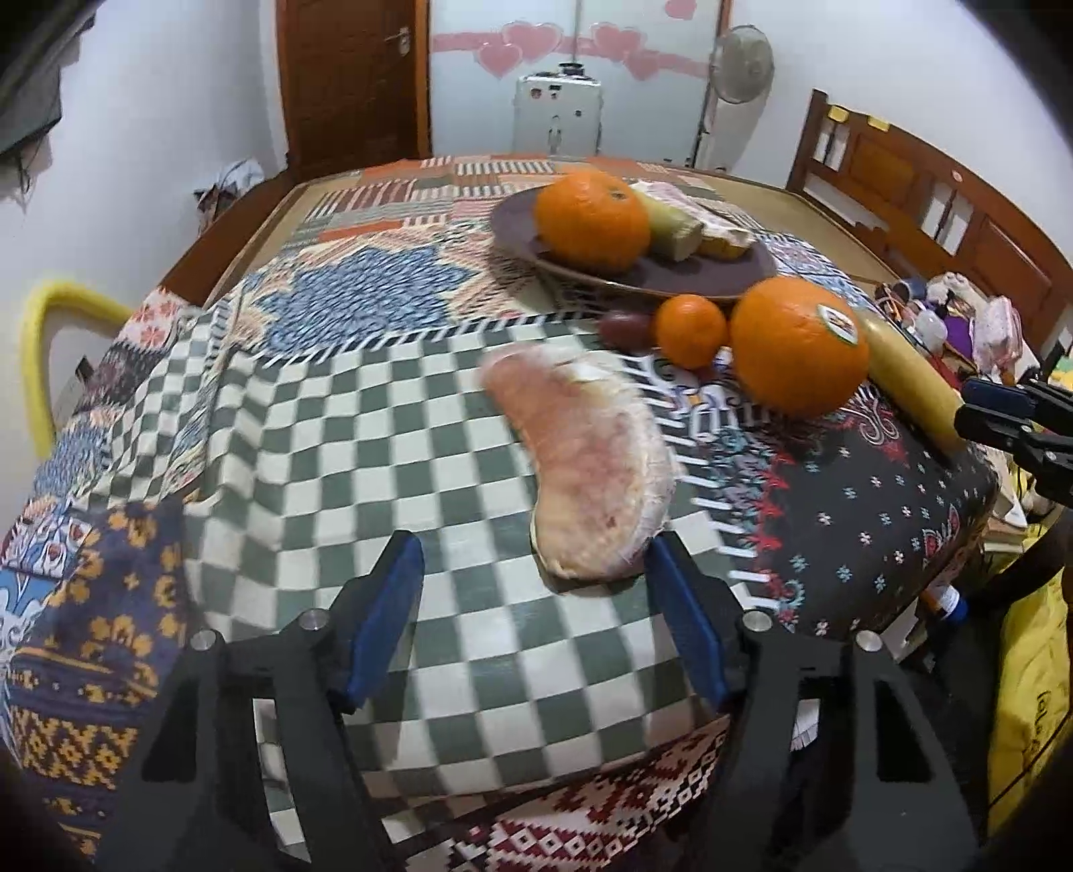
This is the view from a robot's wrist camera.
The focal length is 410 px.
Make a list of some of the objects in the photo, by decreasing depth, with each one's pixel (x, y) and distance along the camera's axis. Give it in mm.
1. wooden headboard: [221, 251]; 579 mm
2. dark brown plate: [513, 226]; 245 mm
3. orange fruit: [592, 221]; 186 mm
4. orange fruit: [689, 330]; 167 mm
5. orange fruit: [799, 351]; 132 mm
6. pink pomelo segment: [604, 469]; 120 mm

